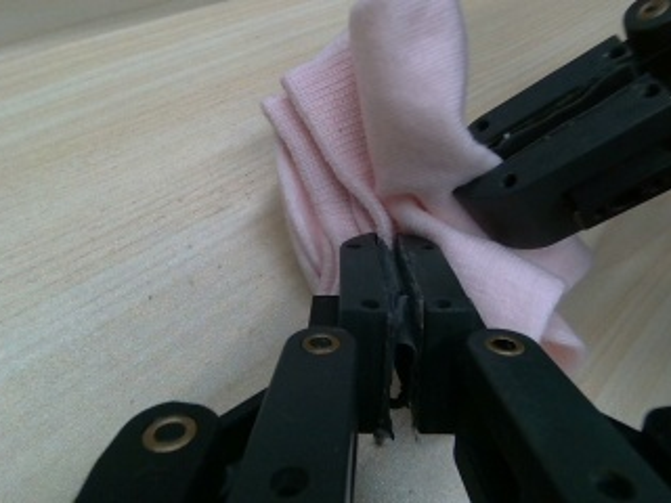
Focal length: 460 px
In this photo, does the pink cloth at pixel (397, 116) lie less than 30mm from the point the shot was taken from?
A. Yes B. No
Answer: B
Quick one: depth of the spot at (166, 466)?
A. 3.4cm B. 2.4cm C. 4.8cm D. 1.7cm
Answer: C
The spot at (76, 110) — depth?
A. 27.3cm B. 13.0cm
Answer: B
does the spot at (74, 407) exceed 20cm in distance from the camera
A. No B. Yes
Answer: A
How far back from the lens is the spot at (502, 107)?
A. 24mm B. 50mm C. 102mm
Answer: C
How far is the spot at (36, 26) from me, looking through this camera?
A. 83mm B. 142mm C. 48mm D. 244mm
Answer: B
